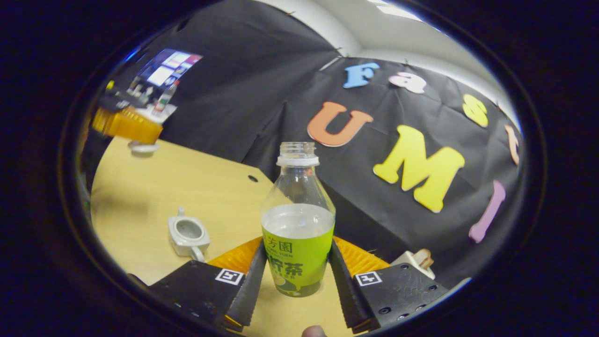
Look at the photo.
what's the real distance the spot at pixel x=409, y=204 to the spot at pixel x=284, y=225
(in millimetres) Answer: Close to 561 mm.
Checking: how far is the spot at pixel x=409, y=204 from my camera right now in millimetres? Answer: Looks like 450 mm.
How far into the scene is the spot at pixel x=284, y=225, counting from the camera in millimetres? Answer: 98 mm, roughly.
